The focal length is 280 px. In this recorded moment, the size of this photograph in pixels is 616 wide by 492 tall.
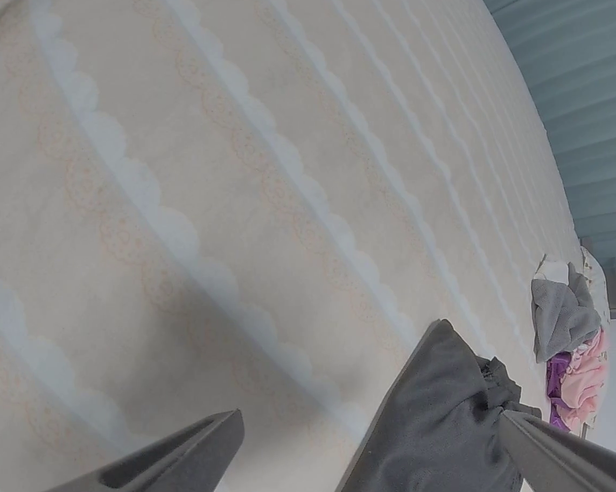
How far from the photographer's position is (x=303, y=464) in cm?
12.7

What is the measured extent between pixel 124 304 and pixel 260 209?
0.08m

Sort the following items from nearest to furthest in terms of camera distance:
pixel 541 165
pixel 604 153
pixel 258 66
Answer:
1. pixel 258 66
2. pixel 541 165
3. pixel 604 153

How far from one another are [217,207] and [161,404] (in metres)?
0.09

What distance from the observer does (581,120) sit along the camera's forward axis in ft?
2.91

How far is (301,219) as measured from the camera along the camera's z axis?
0.16m

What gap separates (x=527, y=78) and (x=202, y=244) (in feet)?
5.24

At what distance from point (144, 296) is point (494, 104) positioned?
59.0cm

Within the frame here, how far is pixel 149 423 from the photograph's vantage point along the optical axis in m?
0.10

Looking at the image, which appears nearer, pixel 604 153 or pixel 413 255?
pixel 413 255

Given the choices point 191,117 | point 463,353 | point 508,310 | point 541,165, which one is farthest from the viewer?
point 541,165

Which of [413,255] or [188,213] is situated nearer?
[188,213]

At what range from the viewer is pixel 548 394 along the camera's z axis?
14.84 inches

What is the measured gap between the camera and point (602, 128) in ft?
2.70

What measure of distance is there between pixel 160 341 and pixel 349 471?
0.14m

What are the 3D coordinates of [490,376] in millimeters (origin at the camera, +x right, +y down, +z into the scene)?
(176, 128, 217)

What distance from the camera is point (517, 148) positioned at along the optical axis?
462mm

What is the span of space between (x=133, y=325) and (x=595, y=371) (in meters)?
0.66

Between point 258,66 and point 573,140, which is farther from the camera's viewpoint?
point 573,140

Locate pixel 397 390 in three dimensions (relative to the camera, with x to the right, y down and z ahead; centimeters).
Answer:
(5.9, 10.0, 16.9)

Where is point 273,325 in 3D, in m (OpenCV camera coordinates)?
(-0.018, 0.040, 0.141)

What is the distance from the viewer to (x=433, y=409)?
6.93 inches

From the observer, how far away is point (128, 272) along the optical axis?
0.365ft
